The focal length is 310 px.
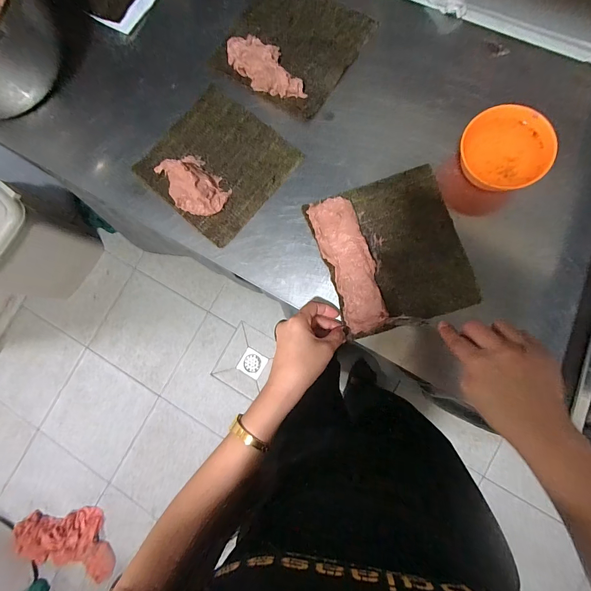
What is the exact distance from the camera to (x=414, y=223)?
431 mm

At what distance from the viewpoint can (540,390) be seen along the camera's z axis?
261 millimetres

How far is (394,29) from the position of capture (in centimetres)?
46.5

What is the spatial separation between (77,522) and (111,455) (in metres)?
0.266

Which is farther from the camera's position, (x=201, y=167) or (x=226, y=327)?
(x=226, y=327)

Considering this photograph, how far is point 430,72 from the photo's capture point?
0.453 meters

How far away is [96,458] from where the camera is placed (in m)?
1.288

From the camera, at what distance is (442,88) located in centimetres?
45.1

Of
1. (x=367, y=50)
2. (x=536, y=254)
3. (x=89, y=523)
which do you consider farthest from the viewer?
(x=89, y=523)

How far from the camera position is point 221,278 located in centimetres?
131.7

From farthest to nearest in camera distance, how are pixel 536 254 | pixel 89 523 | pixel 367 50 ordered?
1. pixel 89 523
2. pixel 367 50
3. pixel 536 254

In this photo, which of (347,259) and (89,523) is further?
(89,523)

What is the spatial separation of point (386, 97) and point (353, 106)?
0.160 ft

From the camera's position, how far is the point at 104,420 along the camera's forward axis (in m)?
1.303

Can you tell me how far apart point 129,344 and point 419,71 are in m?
1.350

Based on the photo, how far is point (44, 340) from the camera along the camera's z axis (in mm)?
1407

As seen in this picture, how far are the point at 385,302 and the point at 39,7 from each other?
656mm

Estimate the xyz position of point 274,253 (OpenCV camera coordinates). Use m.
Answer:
(-0.030, -0.060, 0.451)

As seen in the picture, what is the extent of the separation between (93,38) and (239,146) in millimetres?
315

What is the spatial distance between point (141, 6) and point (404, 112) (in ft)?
1.512

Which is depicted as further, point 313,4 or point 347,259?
point 313,4

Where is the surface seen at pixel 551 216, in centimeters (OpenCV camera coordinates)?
(33.8, -10.4, 41.4)

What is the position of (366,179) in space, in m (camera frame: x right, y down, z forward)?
(0.101, -0.165, 0.448)
